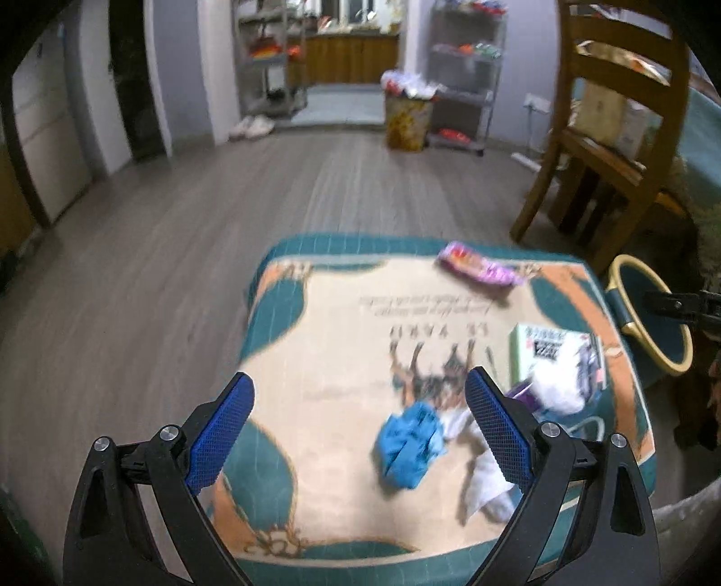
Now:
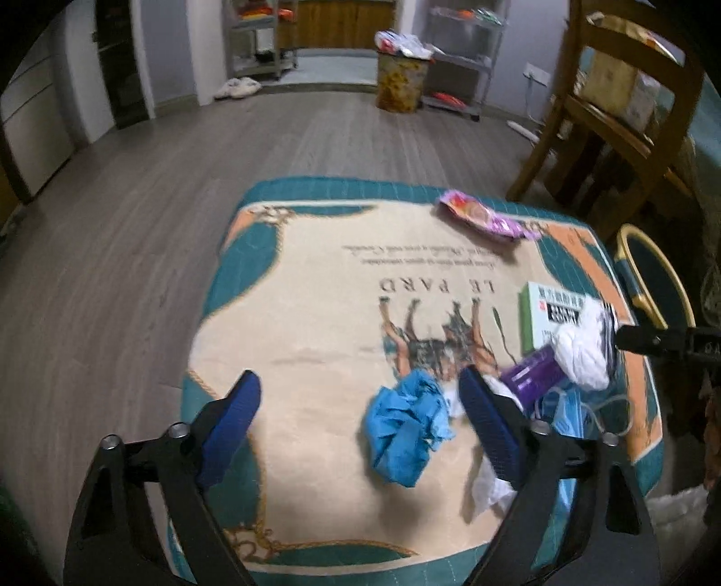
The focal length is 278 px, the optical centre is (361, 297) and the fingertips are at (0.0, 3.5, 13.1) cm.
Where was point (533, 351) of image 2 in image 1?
[518, 383]
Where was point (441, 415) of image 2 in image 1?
[436, 436]
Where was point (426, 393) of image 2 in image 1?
[426, 419]
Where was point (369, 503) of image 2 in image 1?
[380, 506]
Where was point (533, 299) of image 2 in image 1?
[521, 339]
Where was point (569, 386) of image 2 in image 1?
[545, 411]
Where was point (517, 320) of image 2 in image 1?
[508, 357]
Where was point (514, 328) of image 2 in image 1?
[504, 364]
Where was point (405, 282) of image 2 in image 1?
[411, 328]
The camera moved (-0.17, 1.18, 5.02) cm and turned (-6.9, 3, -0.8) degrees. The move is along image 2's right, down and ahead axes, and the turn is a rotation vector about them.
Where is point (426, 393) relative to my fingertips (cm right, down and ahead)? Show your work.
In image 1: (426, 419)
Lens distortion: too large to triangulate
Depth by eye ~ 16.1 cm
Right of the camera ~ 4.0 cm
Down from the camera ~ 5.9 cm
From the fingertips = (right, down, depth) - fingertips = (4.0, 5.9, 16.1) - (0.0, 3.5, 13.1) = (4.0, 2.4, 3.0) cm
Between the fingers? no
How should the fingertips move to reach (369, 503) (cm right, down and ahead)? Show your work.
In image 1: (380, 506)
Lens distortion: too large to triangulate
Depth by eye ~ 14.1 cm
Right of the camera ~ 0.5 cm
Down from the camera ~ 13.0 cm
From the fingertips = (right, down, depth) - fingertips = (0.5, 13.0, 14.1) - (0.0, 3.5, 13.1) = (0.5, 9.5, 1.0) cm
Between the fingers? no
